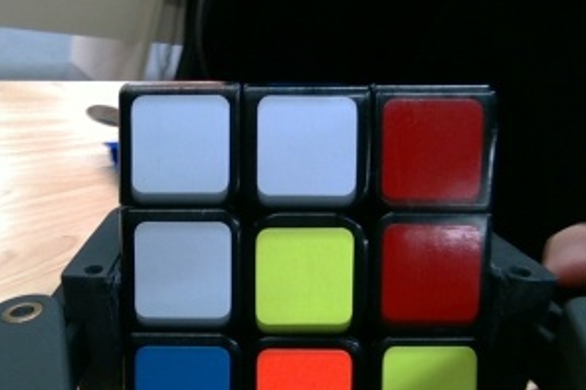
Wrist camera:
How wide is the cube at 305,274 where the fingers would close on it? approx. 1.6 cm
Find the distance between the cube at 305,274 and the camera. approx. 7.2 cm
